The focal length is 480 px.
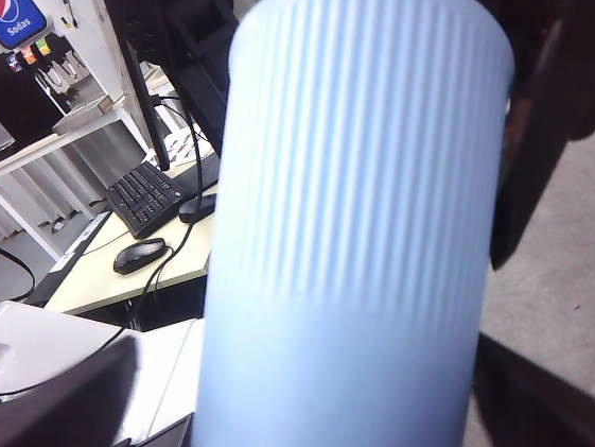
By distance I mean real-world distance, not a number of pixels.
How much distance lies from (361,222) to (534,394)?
48 mm

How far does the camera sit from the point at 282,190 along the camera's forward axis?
89 mm

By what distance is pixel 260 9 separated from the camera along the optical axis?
0.10 meters

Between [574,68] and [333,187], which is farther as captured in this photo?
[574,68]

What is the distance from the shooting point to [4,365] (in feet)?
2.04

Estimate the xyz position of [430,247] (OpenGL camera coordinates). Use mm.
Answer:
(24, -4, -87)

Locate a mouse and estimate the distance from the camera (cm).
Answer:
[141, 255], 88.7 cm

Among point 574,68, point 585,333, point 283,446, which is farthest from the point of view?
point 585,333

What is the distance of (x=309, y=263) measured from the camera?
8.6cm

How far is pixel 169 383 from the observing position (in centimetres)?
59.3

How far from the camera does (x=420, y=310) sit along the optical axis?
0.282ft

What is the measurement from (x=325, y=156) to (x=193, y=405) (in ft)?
1.71

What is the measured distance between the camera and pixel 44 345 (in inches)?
26.20

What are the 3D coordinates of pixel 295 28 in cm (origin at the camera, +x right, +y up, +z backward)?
(0.0, 3.7, -9.1)

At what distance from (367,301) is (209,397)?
3.8cm

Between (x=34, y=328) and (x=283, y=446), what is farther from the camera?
(x=34, y=328)

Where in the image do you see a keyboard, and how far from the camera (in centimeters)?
(150, 198), 108.4 centimeters

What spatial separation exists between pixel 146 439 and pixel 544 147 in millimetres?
513

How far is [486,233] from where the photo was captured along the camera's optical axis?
9.7cm
